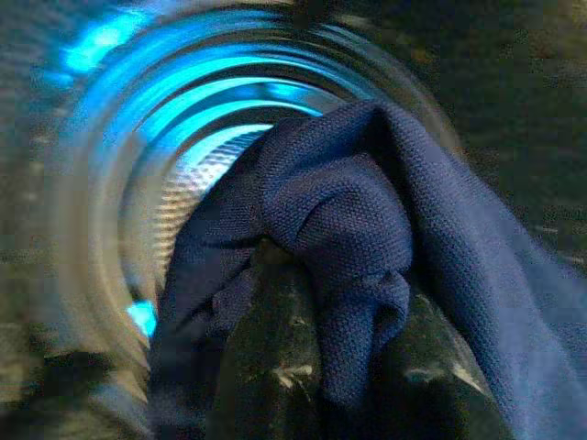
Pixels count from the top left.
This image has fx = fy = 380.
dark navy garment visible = Yes.
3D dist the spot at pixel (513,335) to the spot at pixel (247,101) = 480 mm.
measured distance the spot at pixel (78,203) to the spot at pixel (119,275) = 98 mm.
